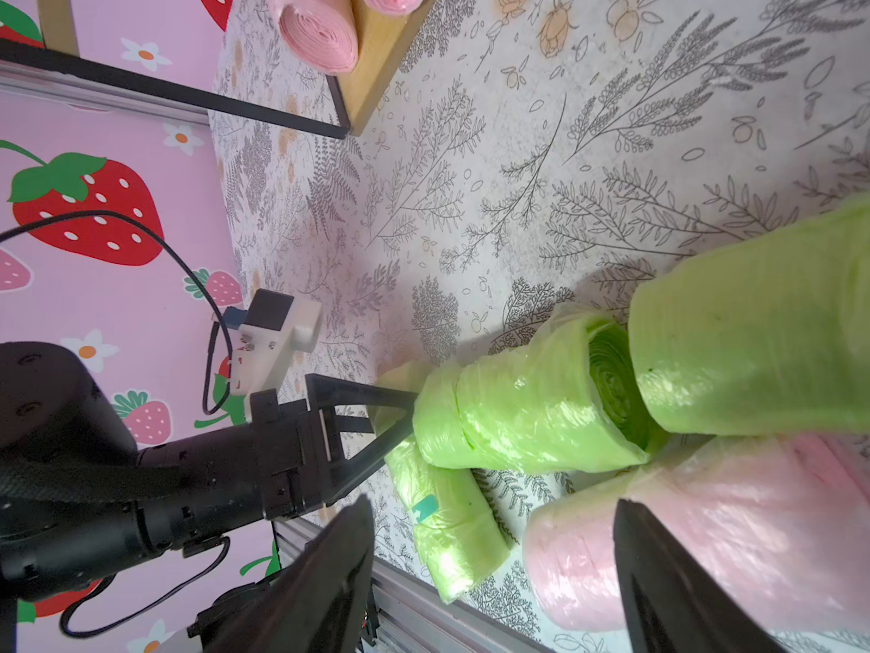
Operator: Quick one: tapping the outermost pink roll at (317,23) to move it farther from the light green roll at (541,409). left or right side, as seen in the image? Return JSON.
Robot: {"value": "right"}
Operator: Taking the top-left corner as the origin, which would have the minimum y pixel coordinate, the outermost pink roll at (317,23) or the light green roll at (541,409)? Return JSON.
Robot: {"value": "the outermost pink roll"}
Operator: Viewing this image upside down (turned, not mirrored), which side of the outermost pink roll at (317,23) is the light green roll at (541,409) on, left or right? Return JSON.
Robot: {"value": "left"}
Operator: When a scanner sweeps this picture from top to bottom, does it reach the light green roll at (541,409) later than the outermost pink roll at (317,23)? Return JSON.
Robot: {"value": "yes"}
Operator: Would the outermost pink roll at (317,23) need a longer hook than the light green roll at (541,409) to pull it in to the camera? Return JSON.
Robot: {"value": "yes"}
